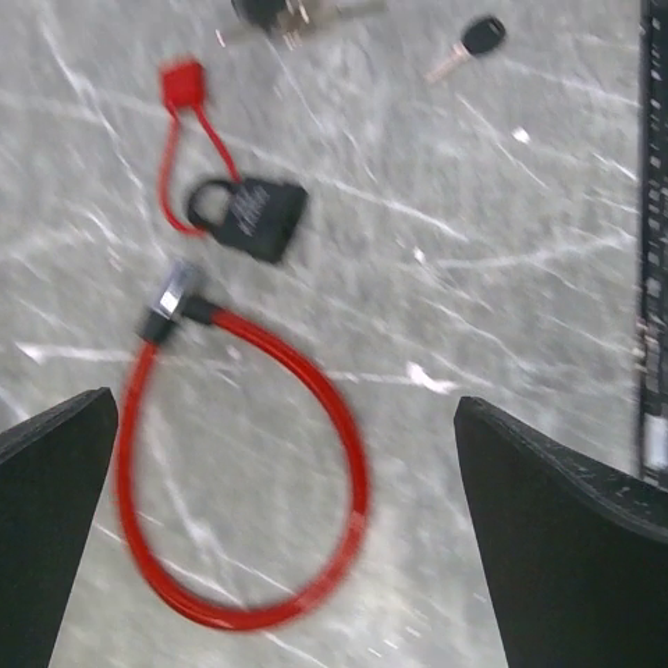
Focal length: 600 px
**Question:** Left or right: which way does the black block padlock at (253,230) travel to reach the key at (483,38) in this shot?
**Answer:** right

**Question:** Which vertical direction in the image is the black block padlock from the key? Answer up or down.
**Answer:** down

